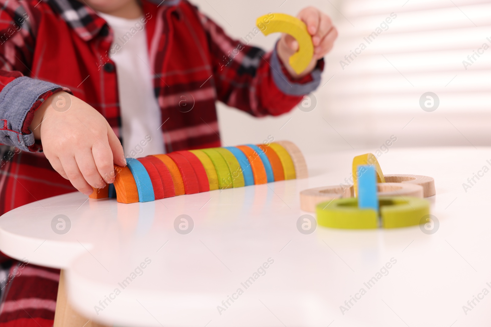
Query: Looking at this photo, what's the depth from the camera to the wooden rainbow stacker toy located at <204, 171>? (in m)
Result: Close to 0.703 m.
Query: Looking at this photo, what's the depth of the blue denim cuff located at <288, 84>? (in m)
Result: Close to 0.919 m.
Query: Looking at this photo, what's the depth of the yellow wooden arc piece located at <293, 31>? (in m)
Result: Close to 0.761 m.
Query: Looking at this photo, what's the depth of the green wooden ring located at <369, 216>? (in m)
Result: Close to 0.508 m.
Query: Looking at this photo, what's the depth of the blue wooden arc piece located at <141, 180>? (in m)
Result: Close to 0.653 m.
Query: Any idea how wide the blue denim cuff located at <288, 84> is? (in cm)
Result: 6.6 cm, roughly.
